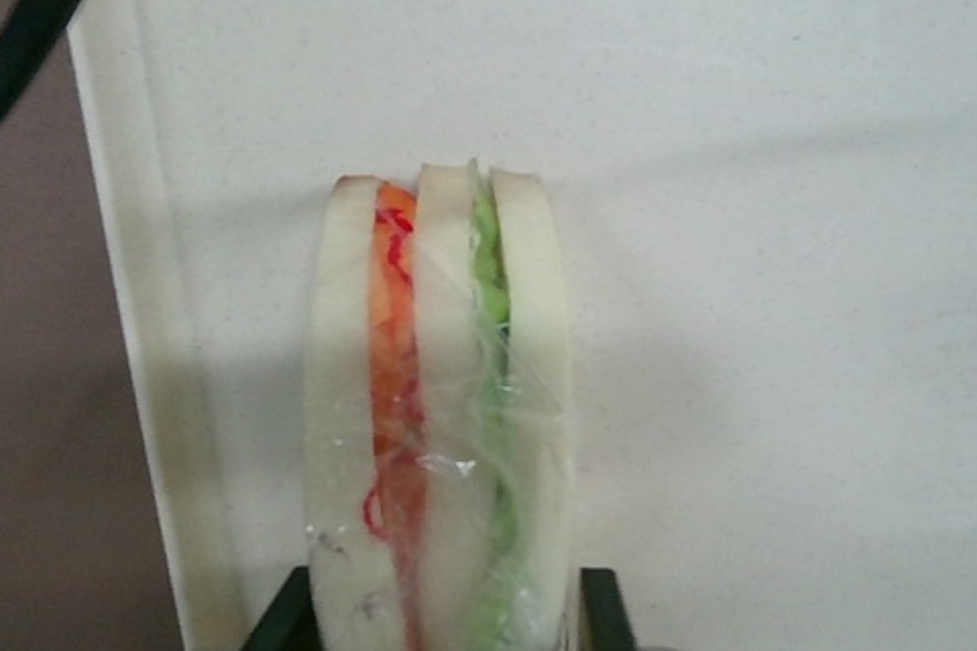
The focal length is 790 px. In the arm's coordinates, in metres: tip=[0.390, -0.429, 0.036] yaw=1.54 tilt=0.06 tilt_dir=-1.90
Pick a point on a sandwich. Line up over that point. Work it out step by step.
Sandwich: at (440, 523)
Where the gripper would land: (457, 602)
Offset right in the picture ≈ 0.001 m
Offset up in the picture ≈ 0.028 m
Picture right, in the arm's axes = (cos(yaw), sin(yaw)) = (cos(1.54), sin(1.54)) = (0.031, 1.000)
Picture up, in the arm's axes = (-sin(yaw), cos(yaw)) = (-1.000, 0.031)
Move = offset right * picture right + offset up * picture up = 0.001 * (0.031, 1.000) + 0.028 * (-1.000, 0.031) = (-0.028, 0.002) m
Goal = tip + move = (0.390, -0.429) + (-0.028, 0.002) = (0.362, -0.427) m
Distance to move = sqrt((-0.028)^2 + 0.002^2) = 0.028 m
Already lined up (within 0.02 m)? 0.028 >= 0.02, so no
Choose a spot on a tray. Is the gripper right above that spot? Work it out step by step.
Tray: at (837, 261)
Where the gripper would land: (457, 602)
Offset right in the picture ≈ 0.085 m
Offset up in the picture ≈ 0.069 m
Picture right, in the arm's axes = (cos(yaw), sin(yaw)) = (cos(1.54), sin(1.54)) = (0.031, 1.000)
Picture up, in the arm's axes = (-sin(yaw), cos(yaw)) = (-1.000, 0.031)
Move = offset right * picture right + offset up * picture up = 0.085 * (0.031, 1.000) + 0.069 * (-1.000, 0.031) = (-0.066, 0.087) m
Goal = tip + move = (0.390, -0.429) + (-0.066, 0.087) = (0.324, -0.342) m
Distance to move = sqrt((-0.066)^2 + 0.087^2) = 0.109 m
Lined up (within 0.02 m)? 0.109 >= 0.02, so no
